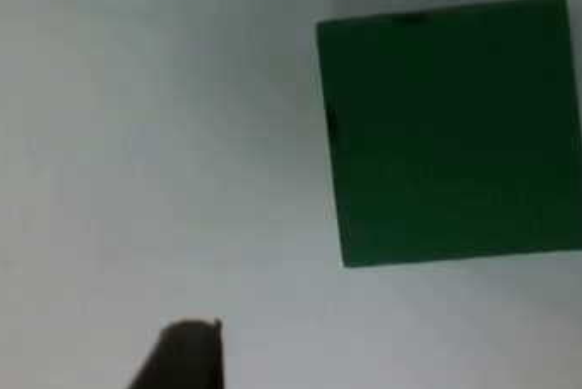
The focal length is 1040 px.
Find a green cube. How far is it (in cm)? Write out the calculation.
Position in the image: (452, 120)
Edge pixels: (331, 149), (580, 121)
Apparent size = sqrt((580 - 331)^2 + (149 - 121)^2) = 251 px
Physical size ≈ 4.8 cm
Depth = focal length * physical size / apparent size = 1040 * 4.8 / 251 = 19.9 cm
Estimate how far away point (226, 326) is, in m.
0.260
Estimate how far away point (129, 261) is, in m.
0.261
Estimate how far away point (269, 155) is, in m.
0.257
